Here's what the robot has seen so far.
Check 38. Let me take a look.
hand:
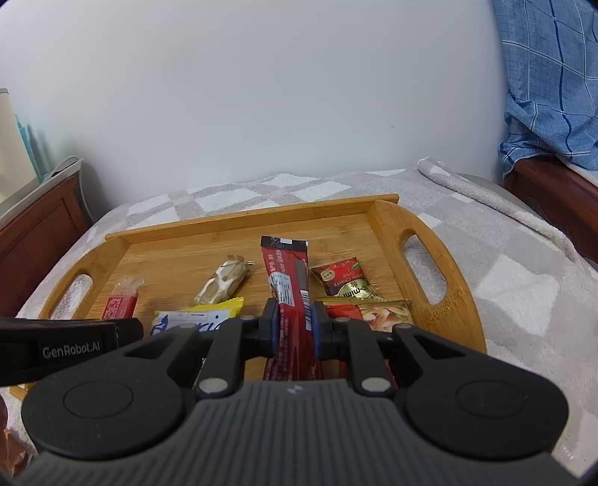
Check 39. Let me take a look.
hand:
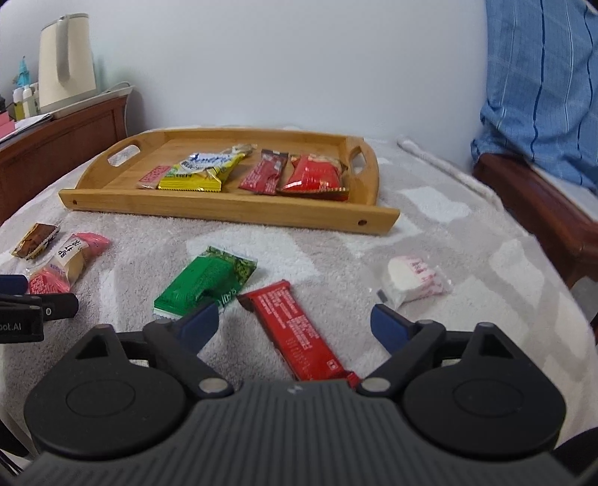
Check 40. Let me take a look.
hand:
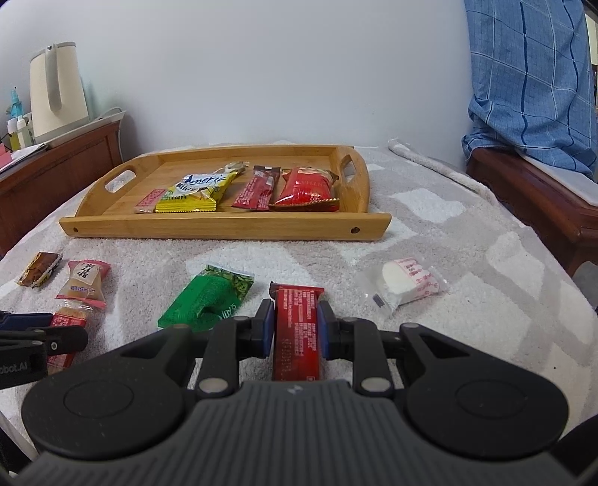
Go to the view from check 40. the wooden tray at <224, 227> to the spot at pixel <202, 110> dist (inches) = 22.1
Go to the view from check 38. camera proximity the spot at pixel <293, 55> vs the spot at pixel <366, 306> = spot at pixel <366, 306>
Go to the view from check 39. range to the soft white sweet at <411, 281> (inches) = 7.2
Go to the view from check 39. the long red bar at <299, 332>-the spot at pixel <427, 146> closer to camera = long red bar at <299, 332>
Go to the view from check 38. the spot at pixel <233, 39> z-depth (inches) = 15.7
